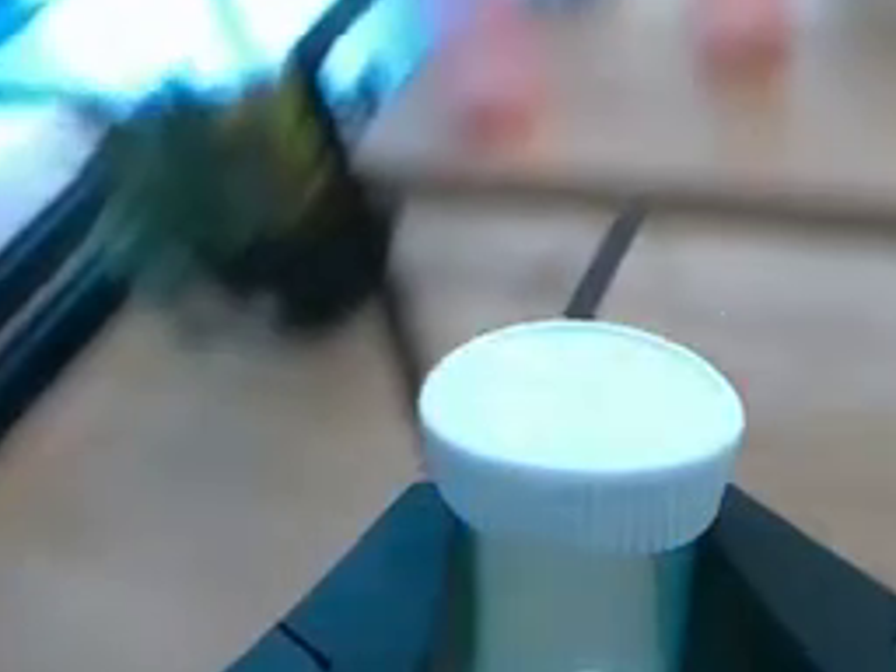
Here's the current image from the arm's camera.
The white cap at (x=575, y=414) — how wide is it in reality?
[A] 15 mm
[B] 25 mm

[B]

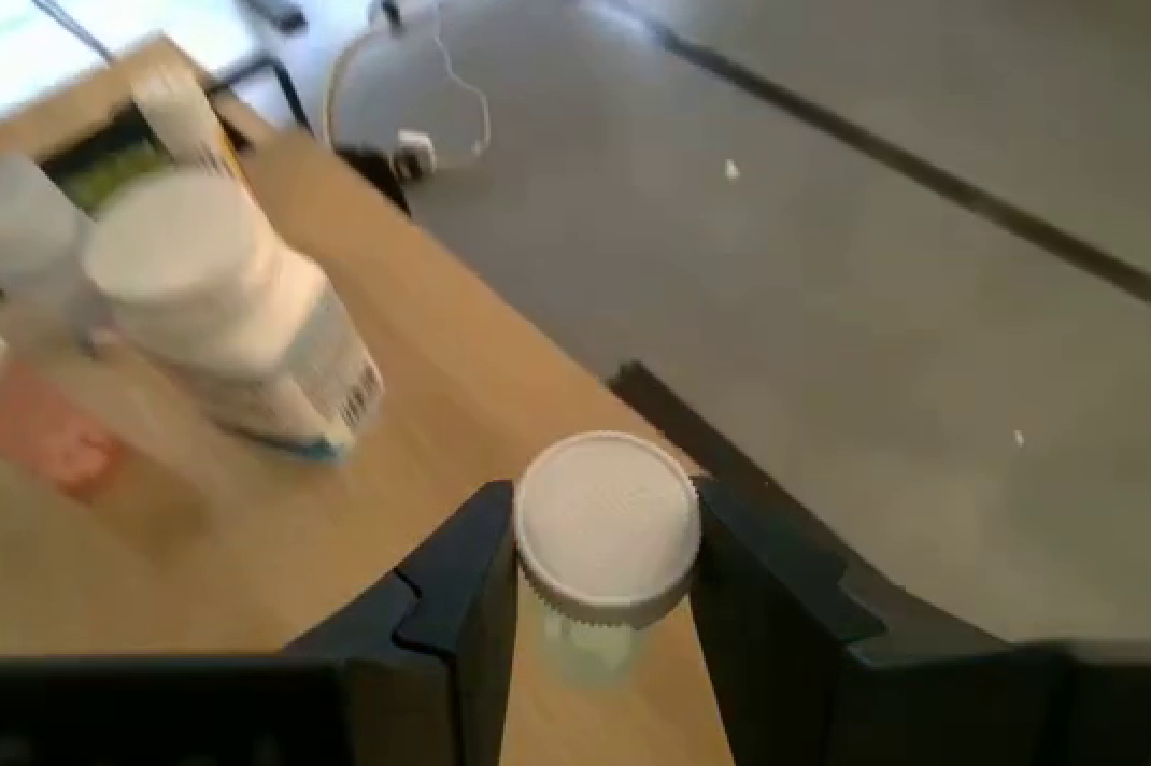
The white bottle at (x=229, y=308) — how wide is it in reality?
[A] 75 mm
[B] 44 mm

[B]

